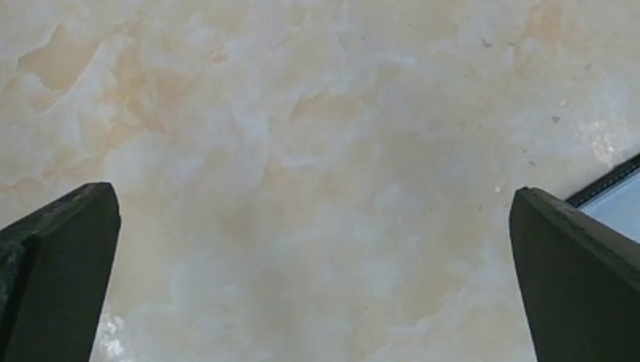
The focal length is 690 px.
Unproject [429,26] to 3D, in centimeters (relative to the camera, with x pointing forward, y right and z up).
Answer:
(31.4, 5.1, 7.2)

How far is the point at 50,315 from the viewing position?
4.53 inches

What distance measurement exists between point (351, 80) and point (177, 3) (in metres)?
0.09

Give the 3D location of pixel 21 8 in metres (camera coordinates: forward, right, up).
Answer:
(0.329, -0.148, 0.085)

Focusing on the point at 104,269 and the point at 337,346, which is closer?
the point at 104,269

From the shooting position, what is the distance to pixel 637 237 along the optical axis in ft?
0.96

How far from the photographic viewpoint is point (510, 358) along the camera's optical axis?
0.997ft

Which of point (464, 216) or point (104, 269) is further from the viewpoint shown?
point (464, 216)

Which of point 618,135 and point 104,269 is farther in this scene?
point 618,135

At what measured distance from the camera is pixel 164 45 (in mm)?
323

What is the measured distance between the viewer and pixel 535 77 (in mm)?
309

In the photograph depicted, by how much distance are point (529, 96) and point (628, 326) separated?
22.6 cm

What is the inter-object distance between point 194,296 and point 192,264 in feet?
0.05

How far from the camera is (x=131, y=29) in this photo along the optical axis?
1.064ft

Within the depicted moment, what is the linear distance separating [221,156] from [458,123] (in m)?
0.11

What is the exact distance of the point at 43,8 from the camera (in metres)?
0.33

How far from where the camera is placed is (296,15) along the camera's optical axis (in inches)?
12.56

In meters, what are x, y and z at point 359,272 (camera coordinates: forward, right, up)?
(0.310, 0.017, -0.040)

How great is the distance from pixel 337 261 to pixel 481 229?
65 mm

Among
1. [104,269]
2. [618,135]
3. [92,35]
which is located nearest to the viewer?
[104,269]

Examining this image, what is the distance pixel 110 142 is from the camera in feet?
1.06

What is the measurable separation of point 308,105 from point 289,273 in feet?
0.25

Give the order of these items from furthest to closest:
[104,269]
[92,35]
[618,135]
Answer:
1. [92,35]
2. [618,135]
3. [104,269]
